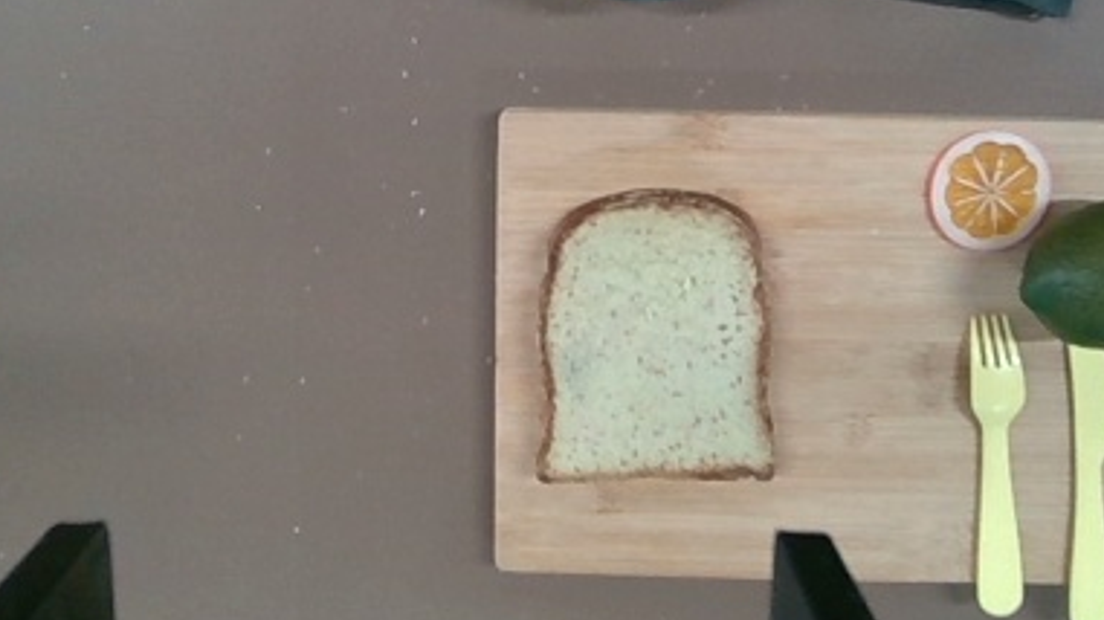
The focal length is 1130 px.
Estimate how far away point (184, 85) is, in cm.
55.0
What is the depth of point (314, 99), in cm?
55.0
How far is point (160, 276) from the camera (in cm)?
56.7
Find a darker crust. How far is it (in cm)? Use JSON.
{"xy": [665, 201], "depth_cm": 52.2}
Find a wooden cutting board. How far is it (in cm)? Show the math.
Position in the image: (876, 296)
Endpoints: (837, 539), (845, 116)
Apparent span = √((845 - 837)² + (539 - 116)²) = 423 px
Physical span ≈ 21.6 cm
Depth = focal length × physical span / apparent span = 1130 × 21.6 / 423 = 57.7 cm
